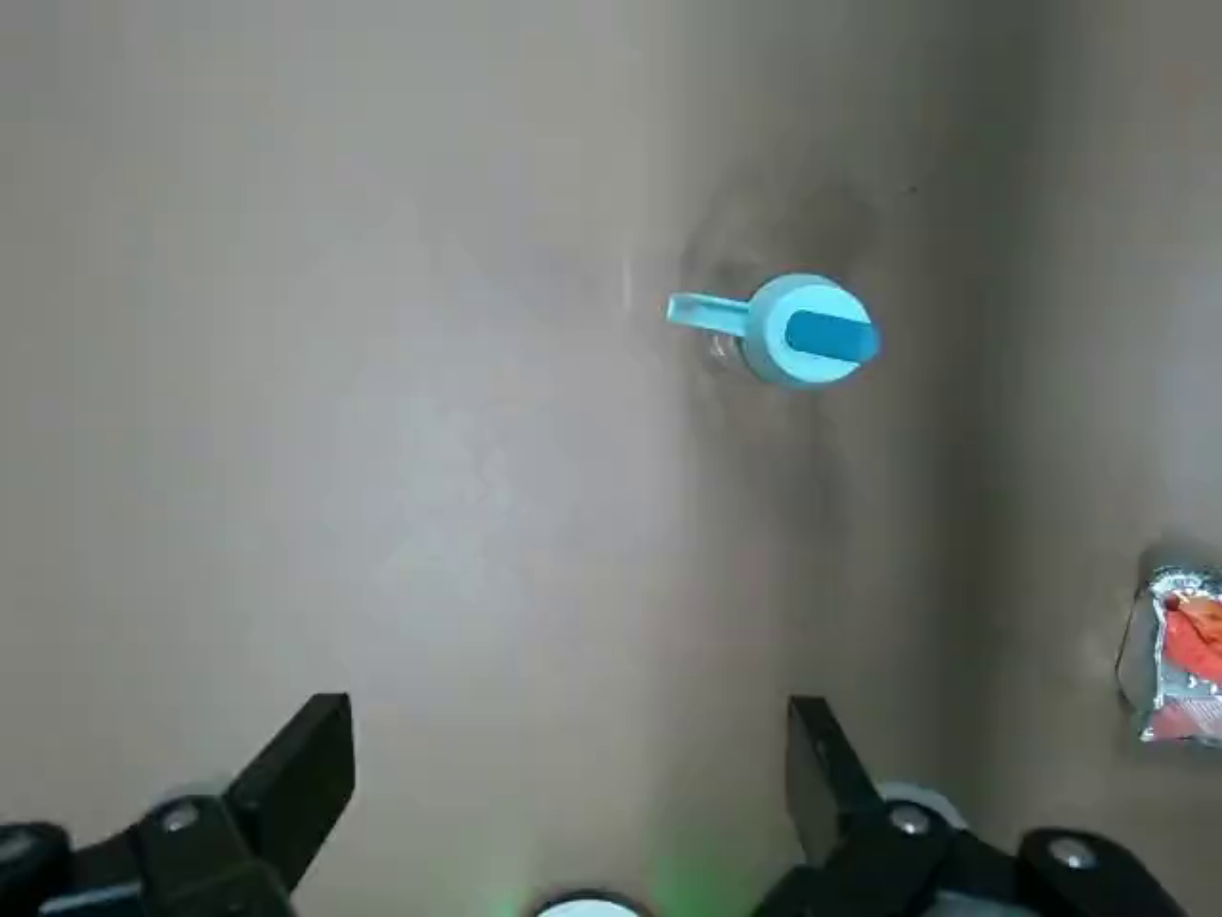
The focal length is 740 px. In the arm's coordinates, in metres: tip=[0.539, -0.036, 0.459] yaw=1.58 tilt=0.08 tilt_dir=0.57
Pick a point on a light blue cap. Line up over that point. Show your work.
Light blue cap: at (802, 331)
Where the gripper would land: (590, 424)
Error right in the image ~ 0.118 m
Error up in the image ~ 0.075 m
Image right, in the arm's axes = (cos(yaw), sin(yaw)) = (cos(1.58), sin(1.58)) = (-0.009, 1.000)
Image up, in the arm's axes = (-sin(yaw), cos(yaw)) = (-1.000, -0.009)
Move = error right * image right + error up * image up = 0.118 * (-0.009, 1.000) + 0.075 * (-1.000, -0.009) = (-0.076, 0.117) m
New position = tip + move = (0.539, -0.036) + (-0.076, 0.117) = (0.463, 0.081) m
Distance to move = sqrt((-0.076)**2 + 0.117**2) = 0.140 m
Already lined up (within 0.02 m)? 0.140 >= 0.02, so no
